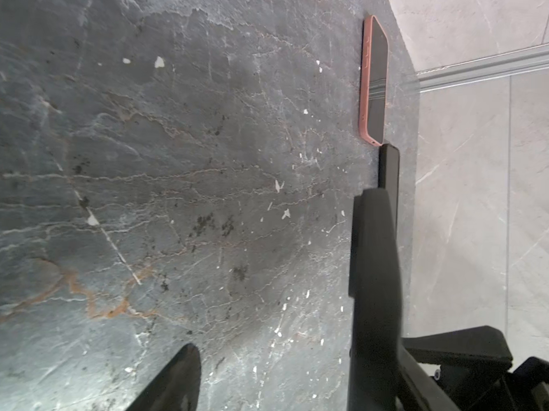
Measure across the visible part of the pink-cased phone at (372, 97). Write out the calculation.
Actual span ≈ 15.6 cm
Edges: (371, 143), (376, 18)
Span in the image = √((376 - 371)² + (143 - 18)²) = 125 px
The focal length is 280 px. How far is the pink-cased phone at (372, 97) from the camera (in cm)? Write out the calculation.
Distance from the camera = focal length × actual span / span in the image = 280 × 15.6 / 125 = 34.9 cm
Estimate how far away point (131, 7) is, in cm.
12.8
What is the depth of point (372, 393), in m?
0.066
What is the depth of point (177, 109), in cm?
14.7
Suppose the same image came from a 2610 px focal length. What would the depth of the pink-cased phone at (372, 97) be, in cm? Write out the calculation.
Distance from the camera = focal length × actual span / span in the image = 2610 × 15.6 / 125 = 325.7 cm
